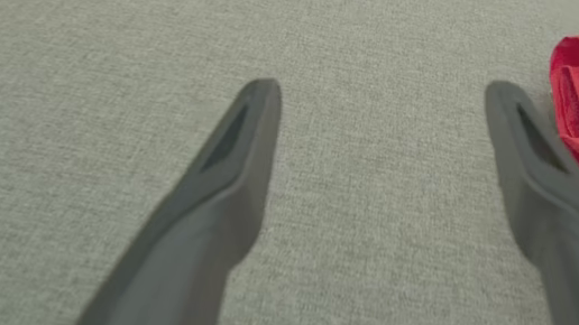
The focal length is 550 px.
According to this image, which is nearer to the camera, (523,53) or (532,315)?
(532,315)

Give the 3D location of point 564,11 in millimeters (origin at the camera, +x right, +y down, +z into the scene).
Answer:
(196, -106, 358)

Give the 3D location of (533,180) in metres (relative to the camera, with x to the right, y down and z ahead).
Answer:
(0.034, 0.003, 0.074)

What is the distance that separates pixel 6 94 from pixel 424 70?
188 millimetres

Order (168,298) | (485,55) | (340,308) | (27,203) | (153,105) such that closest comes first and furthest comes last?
(168,298) → (340,308) → (27,203) → (153,105) → (485,55)

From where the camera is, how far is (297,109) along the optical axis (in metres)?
0.252

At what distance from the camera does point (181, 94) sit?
253mm

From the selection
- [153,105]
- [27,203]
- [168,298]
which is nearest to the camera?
[168,298]

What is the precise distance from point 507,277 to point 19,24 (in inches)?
9.80

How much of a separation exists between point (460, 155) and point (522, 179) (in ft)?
0.551

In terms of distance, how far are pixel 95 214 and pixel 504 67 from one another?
0.689ft

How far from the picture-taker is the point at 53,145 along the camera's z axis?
22.9 cm

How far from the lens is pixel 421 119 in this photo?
0.831 ft

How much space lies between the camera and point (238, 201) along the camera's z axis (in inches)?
3.26

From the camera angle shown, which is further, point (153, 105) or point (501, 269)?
point (153, 105)

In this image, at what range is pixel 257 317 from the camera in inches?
7.39

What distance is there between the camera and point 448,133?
0.810ft

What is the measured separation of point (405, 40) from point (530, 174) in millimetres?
236

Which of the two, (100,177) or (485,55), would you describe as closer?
(100,177)

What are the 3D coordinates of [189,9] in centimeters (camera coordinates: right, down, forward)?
(-5.4, -8.3, 30.3)

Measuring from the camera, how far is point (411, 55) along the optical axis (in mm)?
289

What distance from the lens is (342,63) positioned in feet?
0.916

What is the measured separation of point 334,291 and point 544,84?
0.171 m
